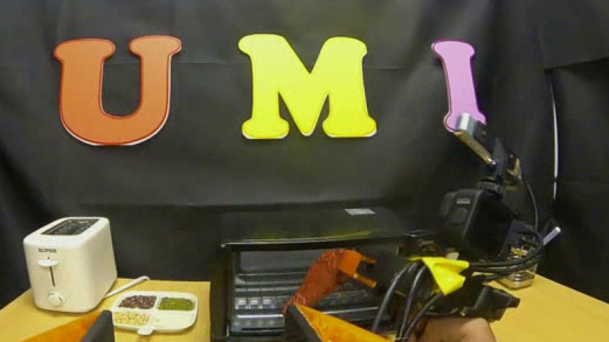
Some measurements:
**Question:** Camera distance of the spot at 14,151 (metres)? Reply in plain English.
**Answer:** The distance between the lens and the spot at 14,151 is 0.71 metres.

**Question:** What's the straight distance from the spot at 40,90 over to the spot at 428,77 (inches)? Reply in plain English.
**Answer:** The spot at 40,90 and the spot at 428,77 are 42 inches apart.

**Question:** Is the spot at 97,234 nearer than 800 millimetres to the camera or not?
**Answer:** yes

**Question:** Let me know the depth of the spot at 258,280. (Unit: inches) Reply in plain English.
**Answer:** The range from the camera to the spot at 258,280 is 27 inches.

